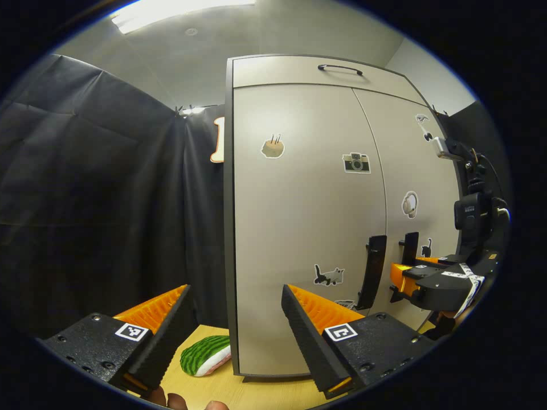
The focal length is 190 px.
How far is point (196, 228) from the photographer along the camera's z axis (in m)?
0.866

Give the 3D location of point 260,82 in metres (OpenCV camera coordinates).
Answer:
(-0.010, -0.285, 0.295)

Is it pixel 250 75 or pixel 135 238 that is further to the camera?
pixel 135 238

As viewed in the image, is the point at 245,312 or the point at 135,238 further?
the point at 135,238

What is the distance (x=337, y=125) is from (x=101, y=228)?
75.3 centimetres

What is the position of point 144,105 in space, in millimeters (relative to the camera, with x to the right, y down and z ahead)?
(-600, -579, 600)

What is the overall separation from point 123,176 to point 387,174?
2.712 ft

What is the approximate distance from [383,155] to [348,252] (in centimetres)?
20.7

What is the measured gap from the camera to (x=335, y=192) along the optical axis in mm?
282

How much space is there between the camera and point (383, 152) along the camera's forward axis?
28.6cm

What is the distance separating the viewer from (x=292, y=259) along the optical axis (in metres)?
0.278

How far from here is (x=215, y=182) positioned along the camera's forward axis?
0.889 m

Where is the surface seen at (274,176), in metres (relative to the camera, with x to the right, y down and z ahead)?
(0.003, -0.050, 0.283)

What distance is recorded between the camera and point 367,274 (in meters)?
0.237

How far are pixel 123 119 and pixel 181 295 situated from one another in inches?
32.44

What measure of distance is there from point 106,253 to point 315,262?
66.0 cm

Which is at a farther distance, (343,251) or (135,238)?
(135,238)

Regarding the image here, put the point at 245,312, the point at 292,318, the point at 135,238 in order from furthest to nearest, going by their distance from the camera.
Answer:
the point at 135,238 → the point at 245,312 → the point at 292,318

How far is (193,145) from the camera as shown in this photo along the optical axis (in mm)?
915

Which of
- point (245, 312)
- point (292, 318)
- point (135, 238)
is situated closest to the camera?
point (292, 318)

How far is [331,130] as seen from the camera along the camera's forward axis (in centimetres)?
28.8

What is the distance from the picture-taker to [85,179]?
1.137ft

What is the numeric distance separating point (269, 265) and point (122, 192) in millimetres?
634
